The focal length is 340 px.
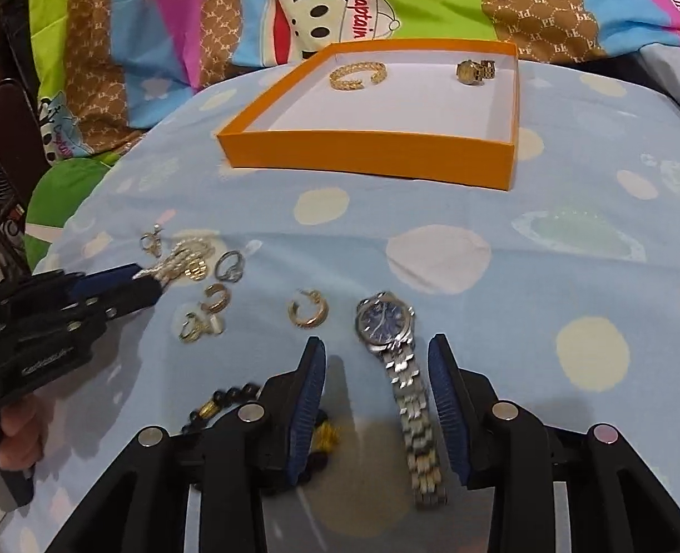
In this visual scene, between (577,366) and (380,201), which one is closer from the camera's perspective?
(577,366)

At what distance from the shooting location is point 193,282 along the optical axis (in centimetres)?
19.4

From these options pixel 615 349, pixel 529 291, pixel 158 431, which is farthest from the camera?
pixel 529 291

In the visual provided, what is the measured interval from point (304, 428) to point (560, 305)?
4.49 inches

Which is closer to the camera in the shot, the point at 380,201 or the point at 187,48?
the point at 380,201

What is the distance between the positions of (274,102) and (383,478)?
0.293 meters

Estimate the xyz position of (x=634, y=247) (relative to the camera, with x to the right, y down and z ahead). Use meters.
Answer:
(0.147, -0.013, 0.126)

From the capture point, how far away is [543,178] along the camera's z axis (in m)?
0.170

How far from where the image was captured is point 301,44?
16.48 inches

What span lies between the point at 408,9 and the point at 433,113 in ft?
0.899

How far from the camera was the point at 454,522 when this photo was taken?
0.091 meters

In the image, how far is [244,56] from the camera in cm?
46.0

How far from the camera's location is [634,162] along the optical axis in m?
0.157

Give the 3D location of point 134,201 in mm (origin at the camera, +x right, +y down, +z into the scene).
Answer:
(-199, -69, 284)

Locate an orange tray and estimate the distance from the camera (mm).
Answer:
(374,161), 196 mm

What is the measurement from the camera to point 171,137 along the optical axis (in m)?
0.353

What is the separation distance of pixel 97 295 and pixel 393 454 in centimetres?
16.8

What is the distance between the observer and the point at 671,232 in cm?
12.2
